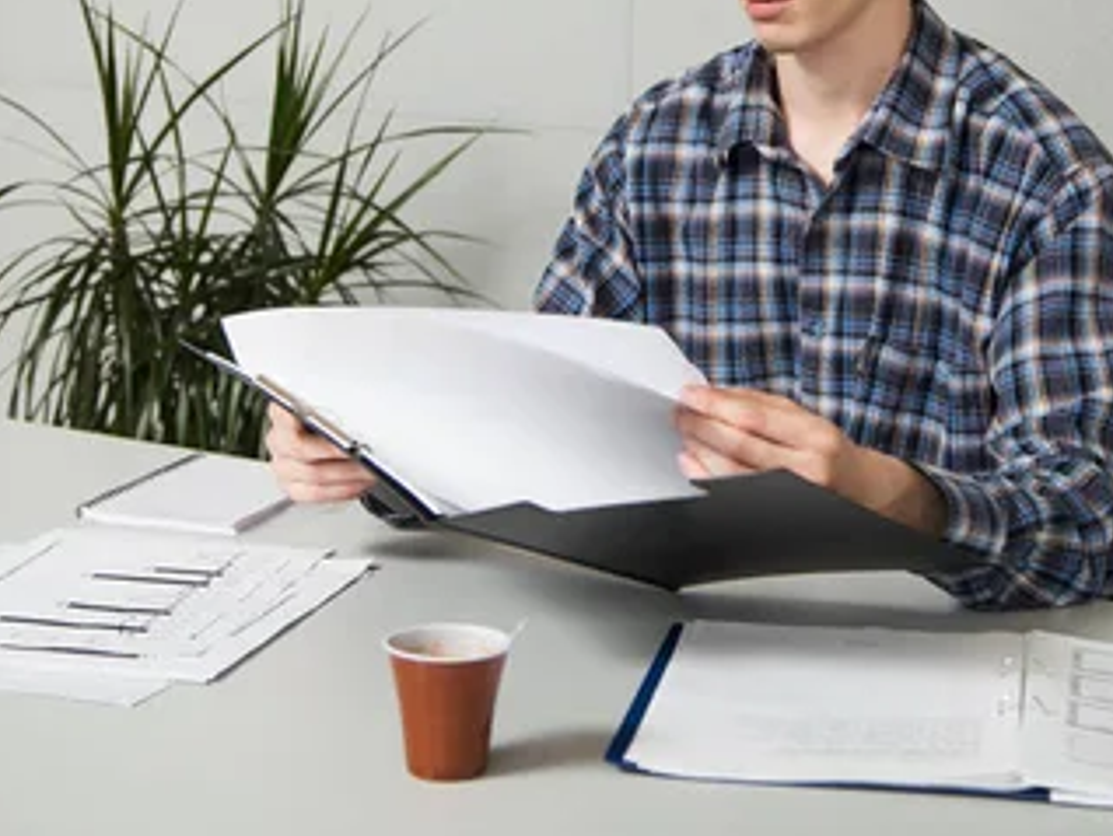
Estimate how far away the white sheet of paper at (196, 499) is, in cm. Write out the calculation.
Edges: (102, 493), (286, 508)
True size ≈ 16.6 cm
Size in the image = sqrt((286 - 102)^2 + (508 - 493)^2) = 185 px
Focal length ≈ 2140 px
Depth = focal length * true size / size in the image = 2140 * 16.6 / 185 = 192.0 cm
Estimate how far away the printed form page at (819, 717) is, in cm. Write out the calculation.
Edges: (628, 709), (1019, 721)
True size ≈ 26.1 cm
Size in the image = sqrt((1019 - 628)^2 + (721 - 709)^2) = 391 px
Depth = focal length * true size / size in the image = 2140 * 26.1 / 391 = 142.8 cm
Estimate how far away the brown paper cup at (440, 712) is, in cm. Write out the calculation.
Edges: (448, 622), (448, 782)
True size ≈ 9.8 cm
Size in the image = 782 - 622 = 160 px
Depth = focal length * true size / size in the image = 2140 * 9.8 / 160 = 131.1 cm
